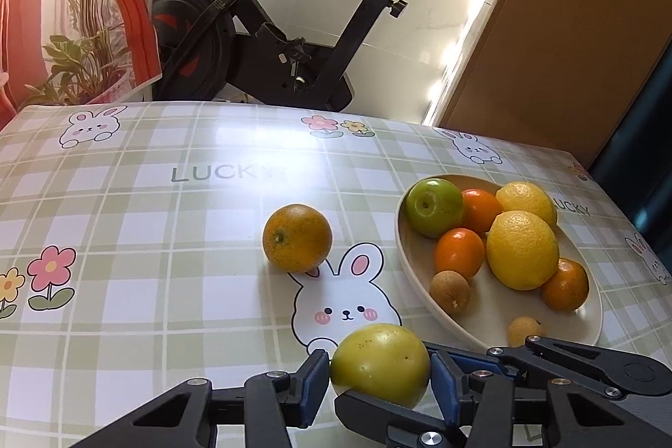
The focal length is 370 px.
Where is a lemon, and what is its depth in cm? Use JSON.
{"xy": [523, 250], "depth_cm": 23.3}
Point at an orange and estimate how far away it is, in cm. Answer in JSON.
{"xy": [458, 250], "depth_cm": 23.7}
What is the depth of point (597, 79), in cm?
48.4
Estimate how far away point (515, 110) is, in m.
0.563
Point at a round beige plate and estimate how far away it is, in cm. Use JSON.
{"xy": [493, 305], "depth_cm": 25.0}
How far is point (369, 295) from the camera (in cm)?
22.7
